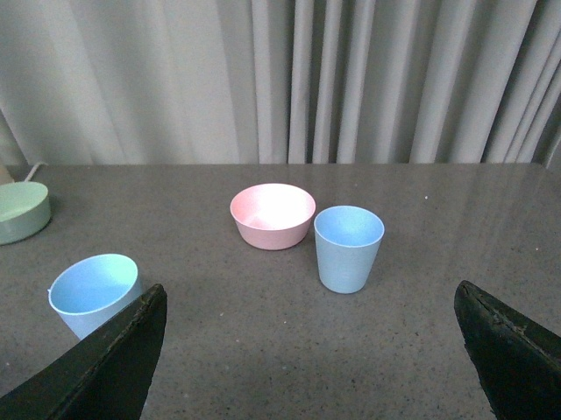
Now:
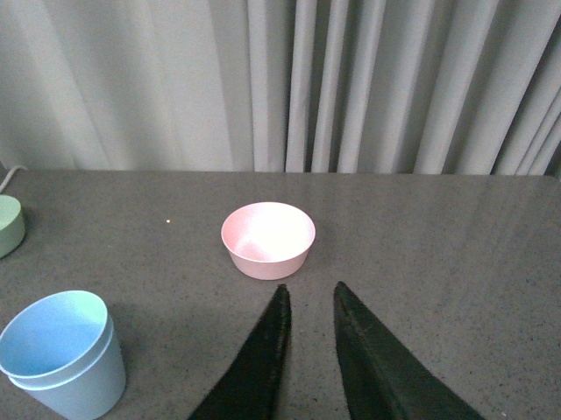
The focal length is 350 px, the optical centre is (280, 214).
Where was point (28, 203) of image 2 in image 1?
[52, 192]
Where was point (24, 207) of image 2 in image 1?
[49, 194]
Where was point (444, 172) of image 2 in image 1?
[437, 161]
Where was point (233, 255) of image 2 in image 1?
[241, 227]
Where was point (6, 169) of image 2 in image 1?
[30, 165]
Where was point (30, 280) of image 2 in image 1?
[57, 253]
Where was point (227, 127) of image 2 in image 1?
[234, 121]
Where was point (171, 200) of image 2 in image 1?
[182, 188]
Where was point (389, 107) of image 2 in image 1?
[383, 100]
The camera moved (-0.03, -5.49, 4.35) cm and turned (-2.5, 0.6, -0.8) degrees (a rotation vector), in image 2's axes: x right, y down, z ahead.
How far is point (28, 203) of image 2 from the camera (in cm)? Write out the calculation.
Same point in image 1: (52, 192)
Lens distortion: small
Without the rotation = (52, 192) rotated by (2.5, -0.6, 0.8) degrees = (46, 173)
Disparity in y = 173 - 203 = -30 px
Pixels from centre = 173 - 214 = -41 px
Depth = (focal length * move down - pixels from centre * move ahead) / disparity = (350 * (-5.49) - (-41) * 4.35) / (-30) = (-1921.5 - (-178.35)) / (-30) = -1743.15 / (-30) = 58.1 cm
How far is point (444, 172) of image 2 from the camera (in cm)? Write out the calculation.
Same point in image 1: (437, 161)
Lens distortion: small
Without the rotation = (437, 161) rotated by (2.5, -0.6, 0.8) degrees = (435, 148)
Disparity in y = 148 - 172 = -24 px
Pixels from centre = 148 - 214 = -66 px
Depth = (focal length * move down - pixels from centre * move ahead) / disparity = (350 * (-5.49) - (-66) * 4.35) / (-24) = (-1921.5 - (-287.1)) / (-24) = -1634.4 / (-24) = 68.1 cm
